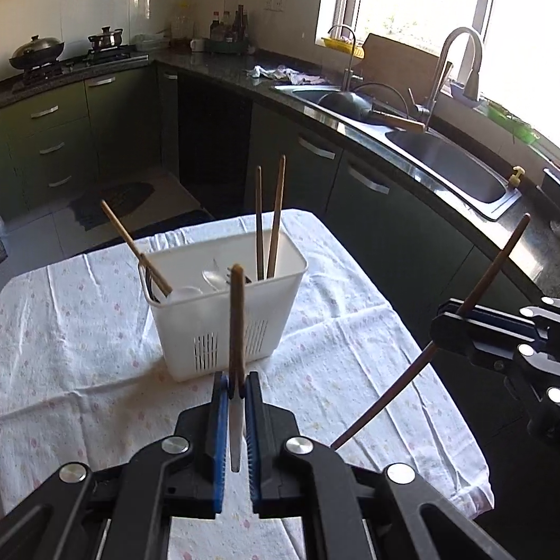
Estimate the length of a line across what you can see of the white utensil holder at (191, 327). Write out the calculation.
Real size ≈ 13.3 cm
Opposite edges: (154, 319), (301, 279)
Size in the image = √((301 − 154)² + (319 − 279)²) = 152 px
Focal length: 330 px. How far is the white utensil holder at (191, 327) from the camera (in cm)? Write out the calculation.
Depth = focal length × real size ÷ size in the image = 330 × 13.3 ÷ 152 = 28.9 cm
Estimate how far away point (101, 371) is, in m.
0.37
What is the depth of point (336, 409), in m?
0.36
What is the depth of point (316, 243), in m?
0.55
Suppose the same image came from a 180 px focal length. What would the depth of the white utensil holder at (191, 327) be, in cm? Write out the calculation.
Depth = focal length × real size ÷ size in the image = 180 × 13.3 ÷ 152 = 15.8 cm
